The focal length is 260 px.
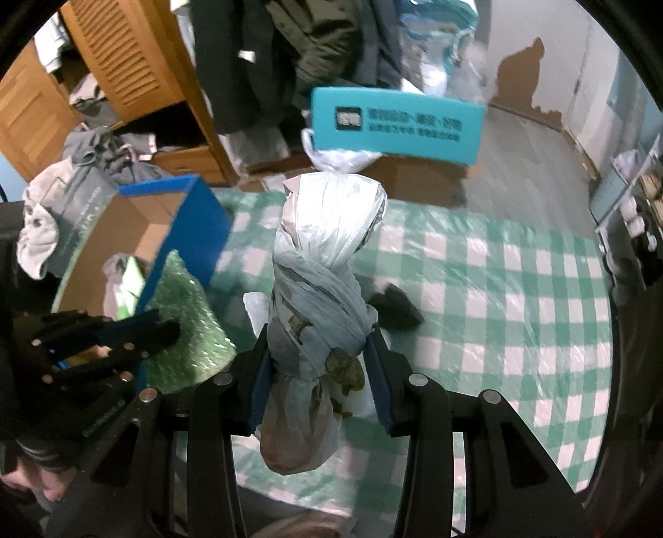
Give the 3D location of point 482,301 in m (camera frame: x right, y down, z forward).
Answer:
(0.203, 0.042, 0.273)

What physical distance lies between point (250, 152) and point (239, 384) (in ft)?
2.699

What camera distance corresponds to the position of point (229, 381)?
0.074 m

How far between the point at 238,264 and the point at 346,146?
1.067 ft

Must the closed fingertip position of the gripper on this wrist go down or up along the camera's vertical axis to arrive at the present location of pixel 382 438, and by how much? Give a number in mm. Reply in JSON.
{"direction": "down", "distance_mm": 144}

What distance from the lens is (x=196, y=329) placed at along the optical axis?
0.159 m

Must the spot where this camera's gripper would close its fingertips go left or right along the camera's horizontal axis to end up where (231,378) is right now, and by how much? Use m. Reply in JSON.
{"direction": "left", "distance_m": 0.031}

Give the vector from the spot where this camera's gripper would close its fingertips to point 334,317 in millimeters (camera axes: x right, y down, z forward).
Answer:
(4, -18, -33)

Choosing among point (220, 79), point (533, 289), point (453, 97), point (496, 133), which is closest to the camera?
point (533, 289)

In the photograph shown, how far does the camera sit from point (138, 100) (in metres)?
0.562

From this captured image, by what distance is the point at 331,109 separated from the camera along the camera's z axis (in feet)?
1.397

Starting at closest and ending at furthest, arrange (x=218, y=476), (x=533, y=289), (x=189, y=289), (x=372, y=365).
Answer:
(x=218, y=476) → (x=372, y=365) → (x=189, y=289) → (x=533, y=289)

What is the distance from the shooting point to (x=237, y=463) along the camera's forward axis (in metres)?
0.211

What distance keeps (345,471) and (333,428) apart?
0.174 m

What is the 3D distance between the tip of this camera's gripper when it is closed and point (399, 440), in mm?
190

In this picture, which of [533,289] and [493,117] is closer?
[533,289]

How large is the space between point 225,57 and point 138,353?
1.956 feet

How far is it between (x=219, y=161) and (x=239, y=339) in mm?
765

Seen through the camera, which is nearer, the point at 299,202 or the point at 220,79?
the point at 299,202

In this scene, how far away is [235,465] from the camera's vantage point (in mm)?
209

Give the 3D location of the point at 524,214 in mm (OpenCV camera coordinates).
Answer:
(758, -200, 712)

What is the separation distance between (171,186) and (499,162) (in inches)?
46.25

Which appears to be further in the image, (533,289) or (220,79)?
(220,79)

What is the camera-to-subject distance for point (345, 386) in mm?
101

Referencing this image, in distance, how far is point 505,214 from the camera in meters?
0.725

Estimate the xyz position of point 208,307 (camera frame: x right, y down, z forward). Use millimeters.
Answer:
(-78, 27, 163)

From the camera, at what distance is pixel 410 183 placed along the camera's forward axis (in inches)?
21.74
